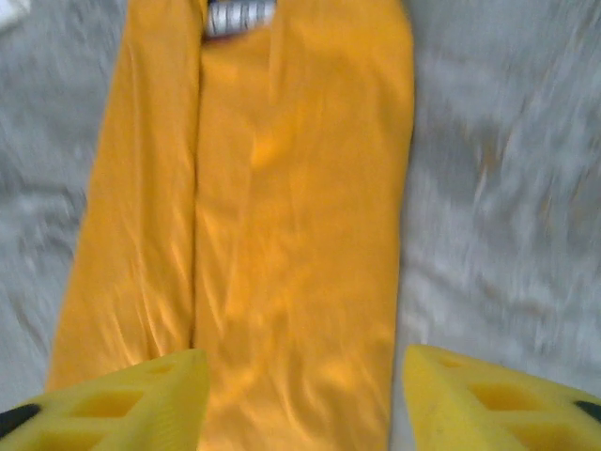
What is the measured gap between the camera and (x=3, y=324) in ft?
1.136

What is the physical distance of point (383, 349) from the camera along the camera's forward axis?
0.637ft

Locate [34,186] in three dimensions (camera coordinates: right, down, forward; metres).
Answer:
(-0.273, -0.040, 0.370)

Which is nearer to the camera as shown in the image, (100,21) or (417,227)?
(417,227)

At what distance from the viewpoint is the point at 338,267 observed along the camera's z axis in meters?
0.212

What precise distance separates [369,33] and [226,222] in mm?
158

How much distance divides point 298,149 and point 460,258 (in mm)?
120

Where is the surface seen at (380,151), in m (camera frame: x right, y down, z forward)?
(0.047, -0.044, 0.219)

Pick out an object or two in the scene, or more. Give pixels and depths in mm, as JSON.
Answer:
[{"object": "mustard-orange t-shirt", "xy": [282, 235], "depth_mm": 232}]

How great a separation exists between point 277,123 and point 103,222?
17.2cm

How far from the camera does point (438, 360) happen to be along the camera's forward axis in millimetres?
84

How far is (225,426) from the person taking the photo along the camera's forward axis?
0.220 metres

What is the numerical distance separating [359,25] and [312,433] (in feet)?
0.829

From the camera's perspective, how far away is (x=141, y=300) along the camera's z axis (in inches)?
10.64

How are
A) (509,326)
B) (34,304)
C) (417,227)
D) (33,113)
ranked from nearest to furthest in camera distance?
(509,326) < (417,227) < (34,304) < (33,113)

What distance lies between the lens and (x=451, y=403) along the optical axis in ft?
0.226

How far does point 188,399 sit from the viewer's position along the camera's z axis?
8.0 centimetres

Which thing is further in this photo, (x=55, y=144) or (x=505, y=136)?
(x=55, y=144)
